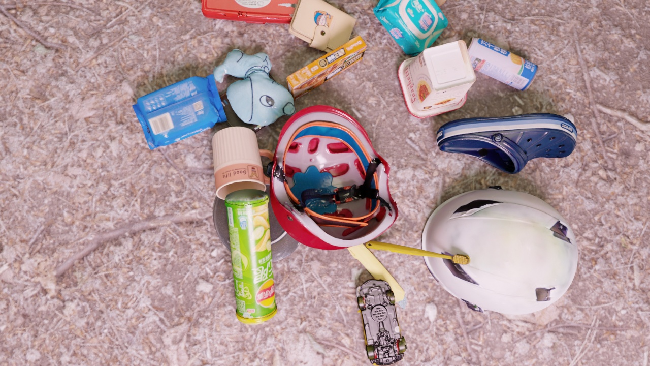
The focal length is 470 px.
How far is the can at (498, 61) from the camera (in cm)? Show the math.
Opposite edges: (467, 49), (533, 79)
Physical size ~ 13.6 cm
Size in pixels = sqrt((533 - 467)**2 + (79 - 49)**2) = 72 px
Distance from the camera = focal length * physical size / size in pixels = 470 * 13.6 / 72 = 88.8 cm
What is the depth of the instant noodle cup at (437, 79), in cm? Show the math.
Opposite edges: (401, 91), (473, 70)
Physical size ~ 13.3 cm
Size in pixels = sqrt((473 - 401)**2 + (91 - 70)**2) = 75 px
Distance from the camera = focal length * physical size / size in pixels = 470 * 13.3 / 75 = 83.3 cm
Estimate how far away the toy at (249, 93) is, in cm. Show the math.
Opposite edges: (231, 50), (274, 122)
Physical size ~ 14.9 cm
Size in pixels = sqrt((274 - 231)**2 + (122 - 50)**2) = 84 px
Distance from the camera = focal length * physical size / size in pixels = 470 * 14.9 / 84 = 83.4 cm
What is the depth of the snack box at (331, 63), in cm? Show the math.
Opposite edges: (288, 89), (365, 44)
Physical size ~ 16.3 cm
Size in pixels = sqrt((365 - 288)**2 + (89 - 44)**2) = 89 px
Distance from the camera = focal length * physical size / size in pixels = 470 * 16.3 / 89 = 86.1 cm
